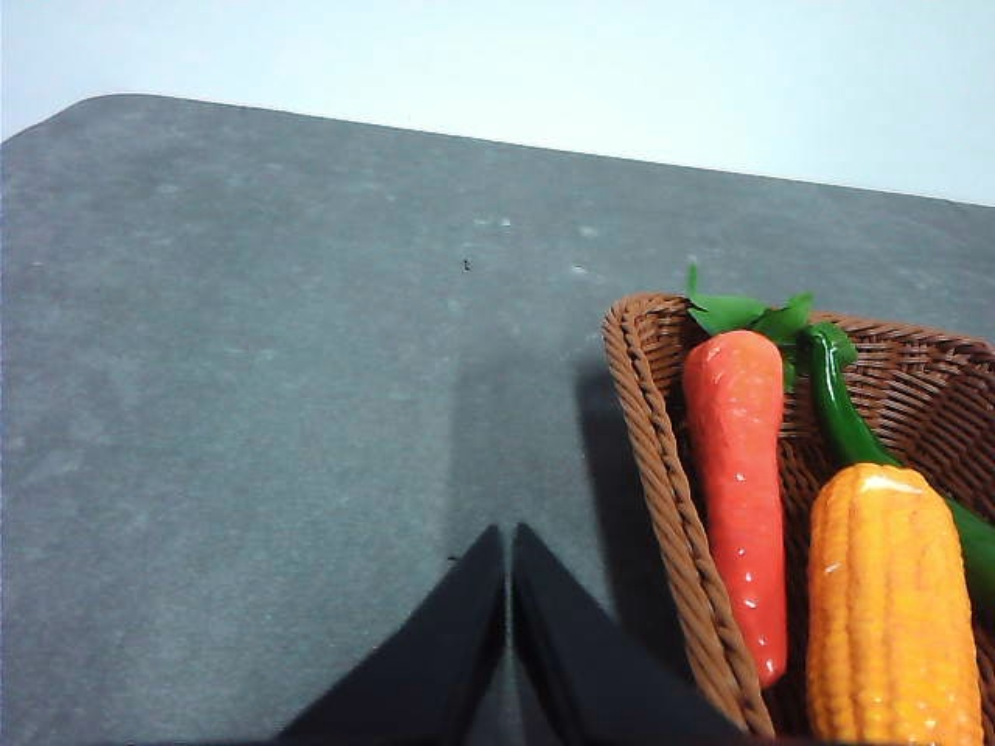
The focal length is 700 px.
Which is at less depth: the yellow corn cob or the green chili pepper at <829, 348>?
Closer: the yellow corn cob

